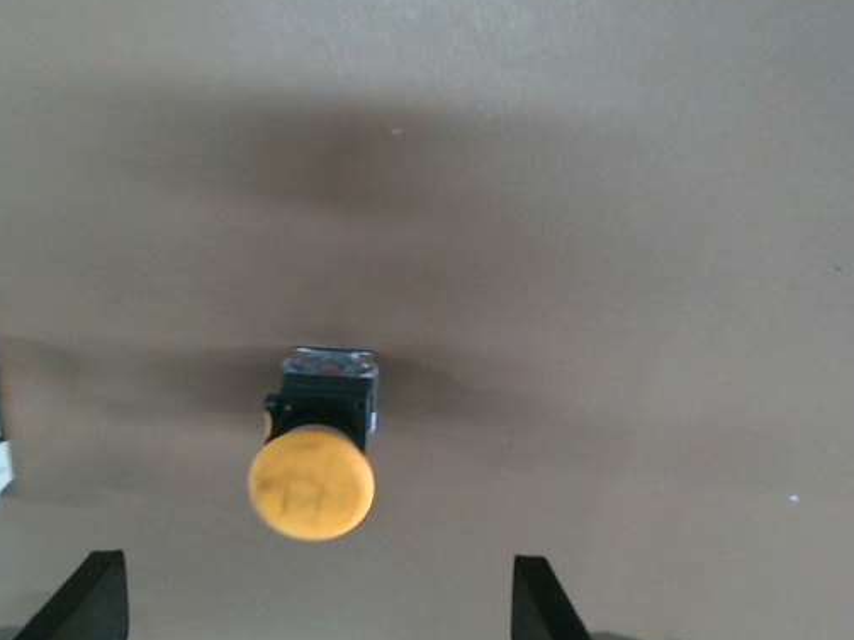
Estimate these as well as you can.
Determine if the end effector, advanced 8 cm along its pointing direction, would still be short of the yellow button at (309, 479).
no
